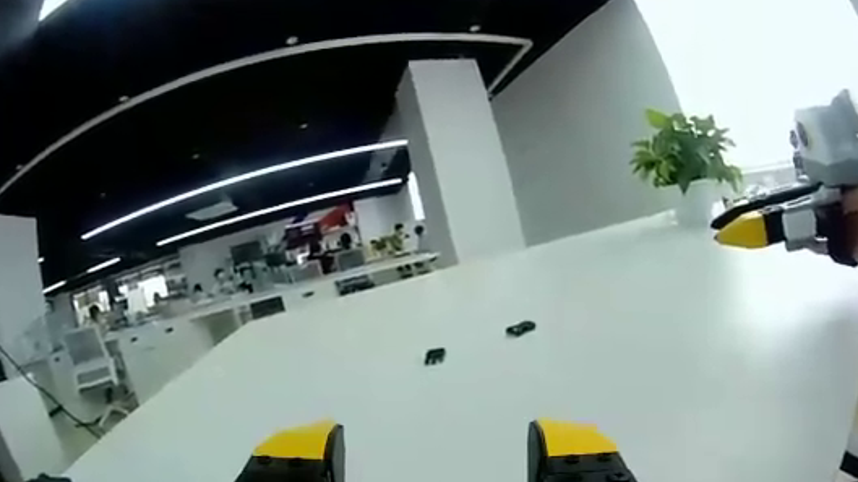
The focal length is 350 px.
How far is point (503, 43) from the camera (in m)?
2.650
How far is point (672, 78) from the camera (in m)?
1.640
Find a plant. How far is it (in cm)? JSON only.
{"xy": [685, 151], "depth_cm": 69.6}
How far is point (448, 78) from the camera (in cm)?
275.9
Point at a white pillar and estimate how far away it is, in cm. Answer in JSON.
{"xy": [450, 130], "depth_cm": 276.4}
